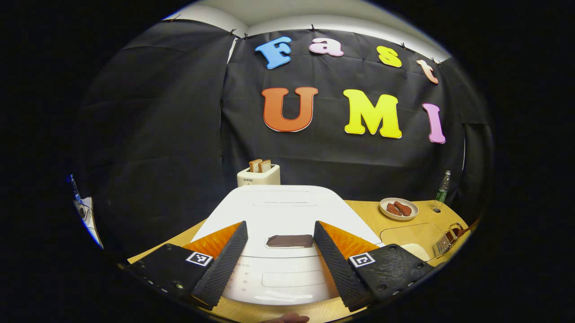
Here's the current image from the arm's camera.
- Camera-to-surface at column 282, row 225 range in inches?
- It's about 7.6 inches away.
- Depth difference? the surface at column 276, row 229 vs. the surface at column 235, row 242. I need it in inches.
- Around 3.0 inches deeper.
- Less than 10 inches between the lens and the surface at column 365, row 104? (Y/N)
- N.
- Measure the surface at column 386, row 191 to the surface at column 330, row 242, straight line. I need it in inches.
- The distance is about 28.6 inches.
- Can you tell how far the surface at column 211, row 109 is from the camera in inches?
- 25.5 inches or so.
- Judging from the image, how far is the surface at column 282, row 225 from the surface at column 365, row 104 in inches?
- It comes to 28.3 inches.
